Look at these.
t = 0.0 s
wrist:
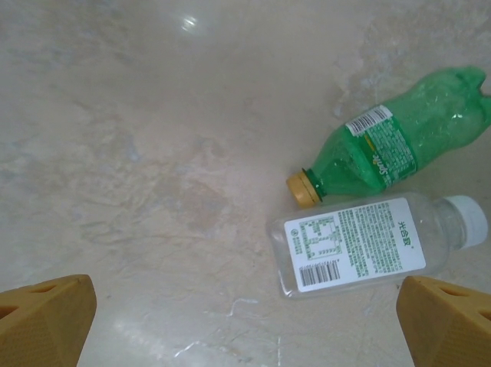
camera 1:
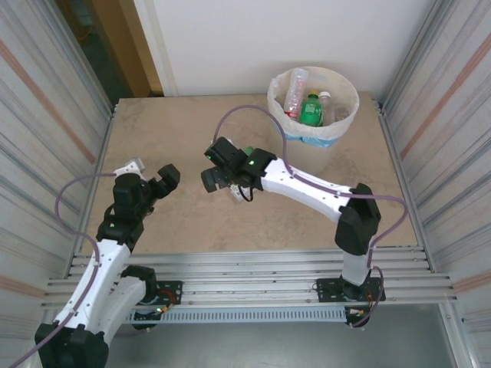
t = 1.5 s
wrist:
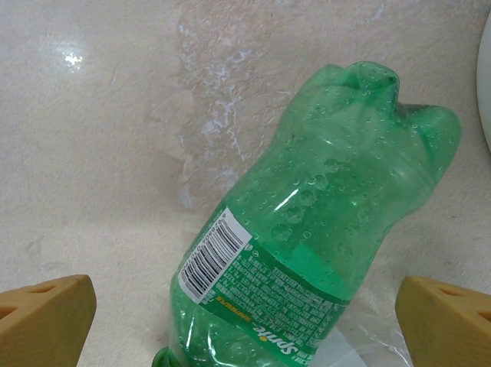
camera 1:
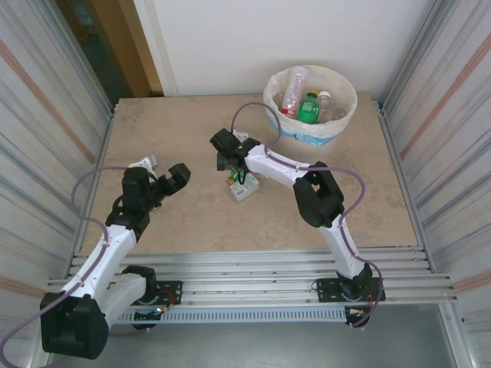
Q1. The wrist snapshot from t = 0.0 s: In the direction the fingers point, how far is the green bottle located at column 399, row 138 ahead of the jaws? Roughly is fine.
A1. 14 cm.

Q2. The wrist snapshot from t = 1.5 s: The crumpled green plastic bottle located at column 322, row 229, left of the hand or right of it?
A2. Right.

